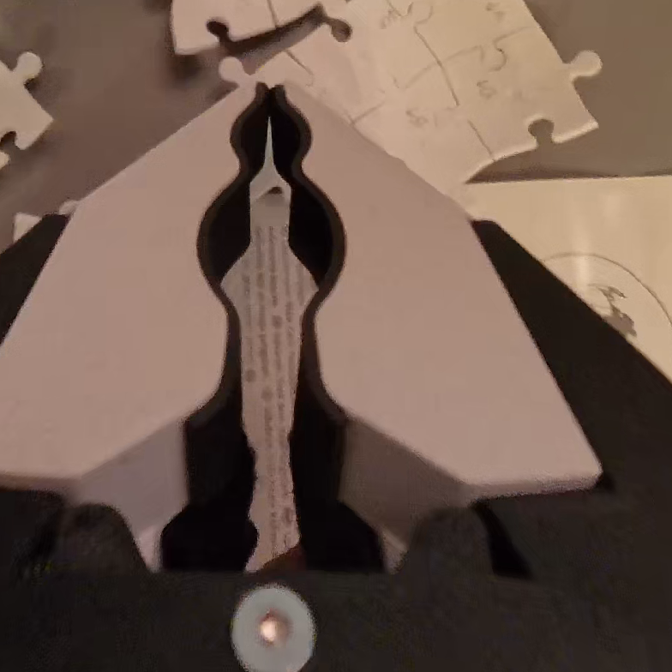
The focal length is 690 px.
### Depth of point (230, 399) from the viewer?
Estimated at 0.076m.

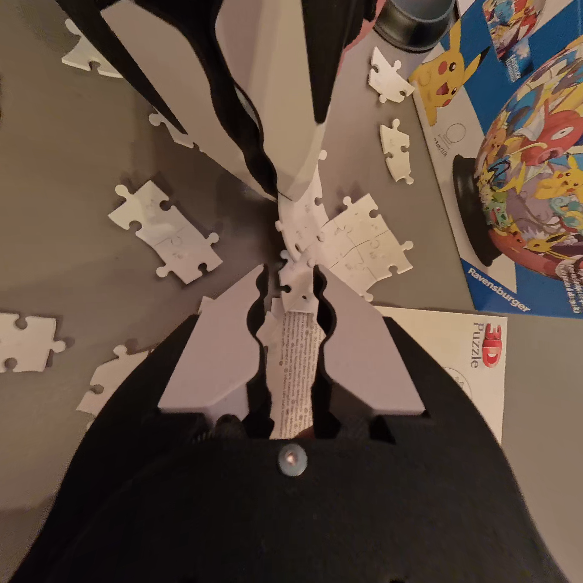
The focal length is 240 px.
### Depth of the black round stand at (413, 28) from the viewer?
Estimated at 0.177m.

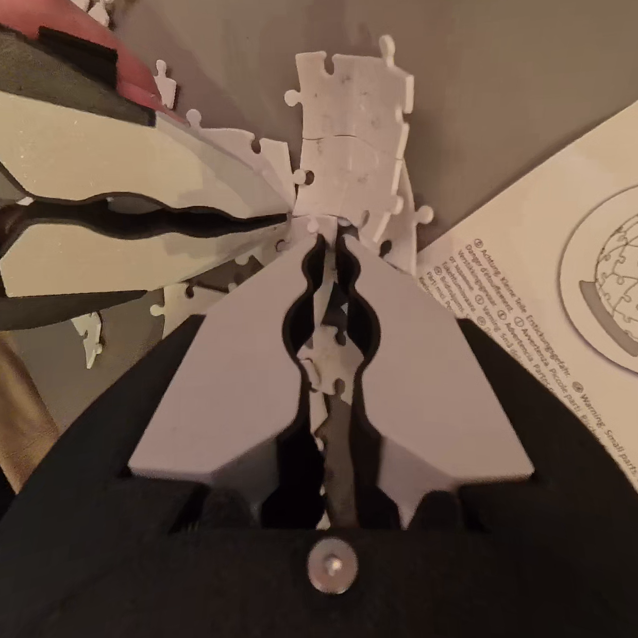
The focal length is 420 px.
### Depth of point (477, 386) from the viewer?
Estimated at 0.079m.

